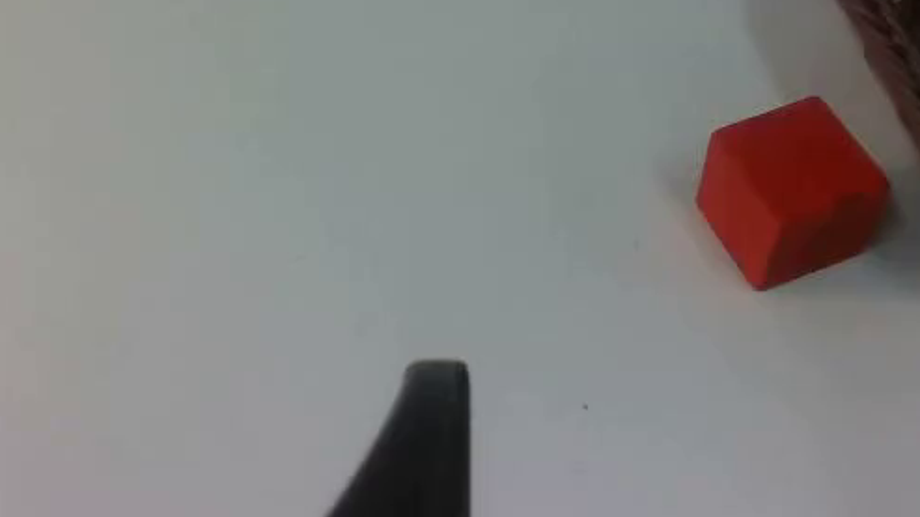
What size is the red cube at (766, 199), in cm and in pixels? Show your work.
Physical span ~ 7.0 cm
Edge pixels: (708, 222), (873, 159)
Span in the image = sqrt((873 - 708)**2 + (222 - 159)**2) = 177 px
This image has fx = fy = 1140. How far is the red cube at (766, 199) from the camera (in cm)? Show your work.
Distance = focal length * physical span / span in the image = 1140 * 7.0 / 177 = 45.1 cm
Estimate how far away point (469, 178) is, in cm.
49.8
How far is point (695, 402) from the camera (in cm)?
42.7
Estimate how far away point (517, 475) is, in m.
0.411
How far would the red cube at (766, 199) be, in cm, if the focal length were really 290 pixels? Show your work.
Distance = focal length * physical span / span in the image = 290 * 7.0 / 177 = 11.5 cm
